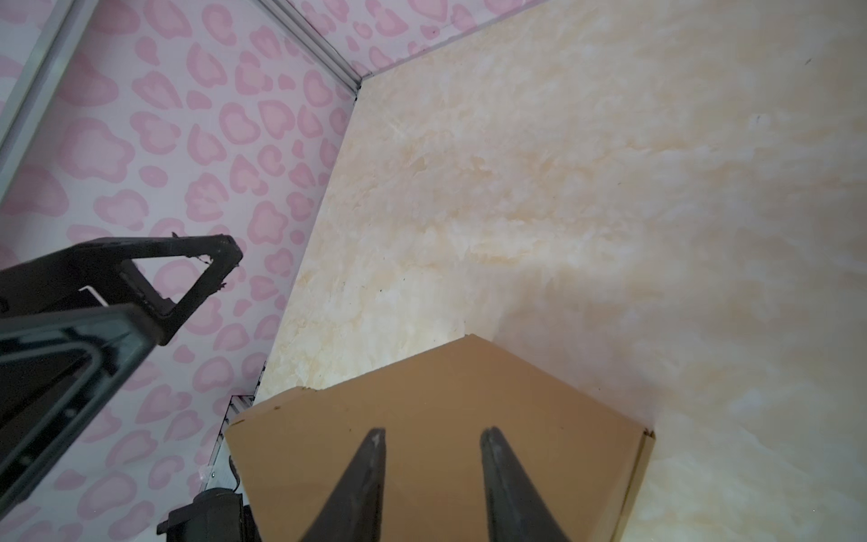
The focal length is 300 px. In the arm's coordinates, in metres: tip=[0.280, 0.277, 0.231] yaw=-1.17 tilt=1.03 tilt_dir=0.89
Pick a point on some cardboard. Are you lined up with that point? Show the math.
Cardboard: at (462, 388)
Going straight down, the gripper lands at: (563, 424)
Offset right in the image ≈ -0.059 m
Offset up in the image ≈ 0.022 m
Image right, in the arm's axes = (cos(yaw), sin(yaw)) = (cos(-1.17), sin(-1.17)) = (0.390, -0.921)
Image up, in the arm's axes = (-sin(yaw), cos(yaw)) = (0.921, 0.390)
Move = offset right × image right + offset up × image up = -0.059 × (0.390, -0.921) + 0.022 × (0.921, 0.390) = (-0.003, 0.063) m
Target = tip + move = (0.280, 0.277) + (-0.003, 0.063) = (0.277, 0.340) m
Distance to move = √((-0.003)² + 0.063²) = 0.063 m
Lined up (within 0.02 m)? 0.063 ≥ 0.02, so no
